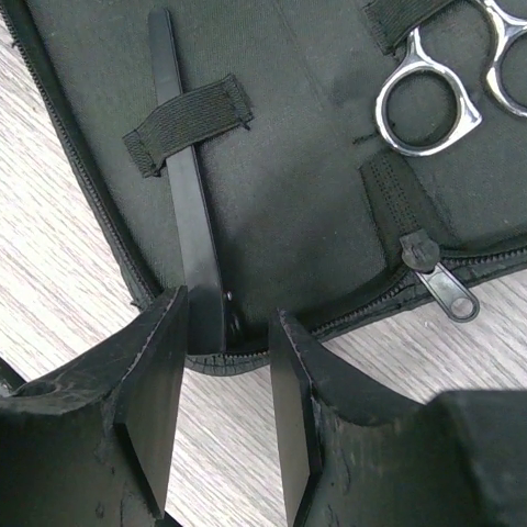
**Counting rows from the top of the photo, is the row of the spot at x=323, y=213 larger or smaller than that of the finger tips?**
Smaller.

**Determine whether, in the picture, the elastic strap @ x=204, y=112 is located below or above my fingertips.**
Above.

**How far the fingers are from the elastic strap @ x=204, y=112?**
About 0.067 m.

